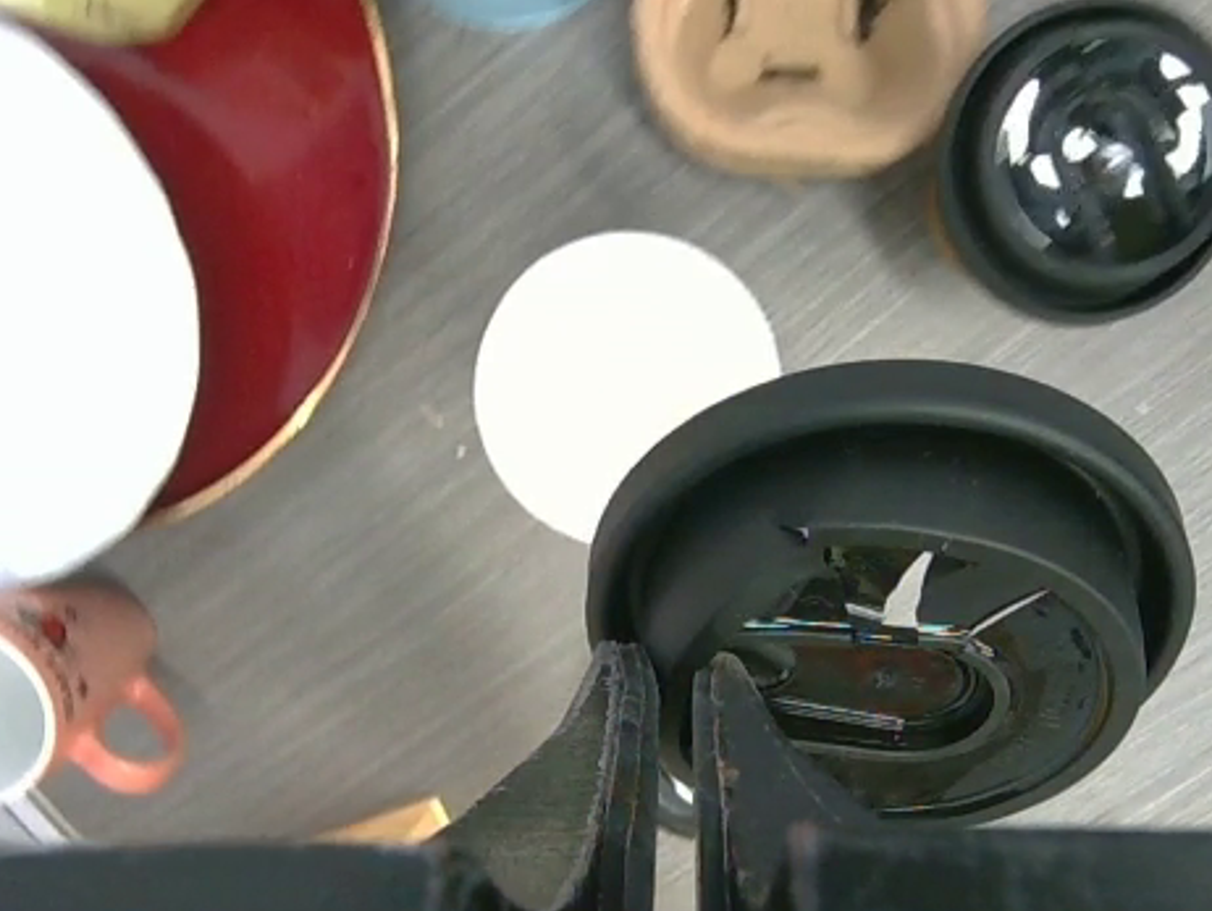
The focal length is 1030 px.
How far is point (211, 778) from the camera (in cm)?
44.1
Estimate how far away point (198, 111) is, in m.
0.379
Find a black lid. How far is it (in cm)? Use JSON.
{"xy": [1092, 169], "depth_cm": 28.3}
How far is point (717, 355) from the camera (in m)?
0.295
